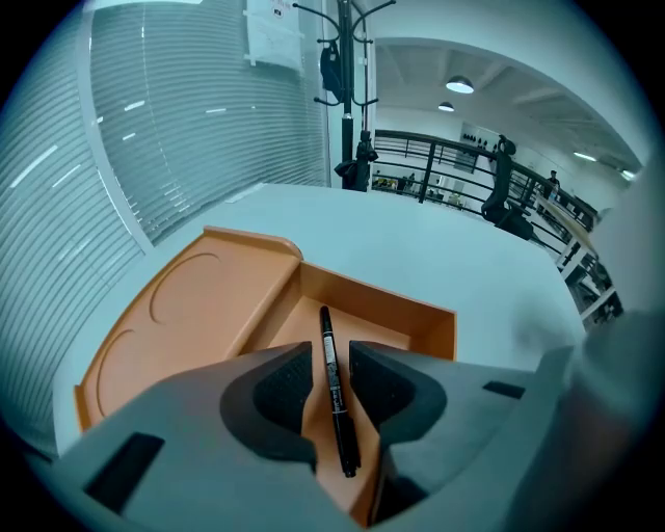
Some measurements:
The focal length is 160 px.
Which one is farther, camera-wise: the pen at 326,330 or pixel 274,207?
Pixel 274,207
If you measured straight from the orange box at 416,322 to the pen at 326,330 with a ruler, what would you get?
~78 mm
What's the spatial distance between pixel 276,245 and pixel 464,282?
~242 mm
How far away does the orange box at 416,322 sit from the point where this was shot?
~120 mm
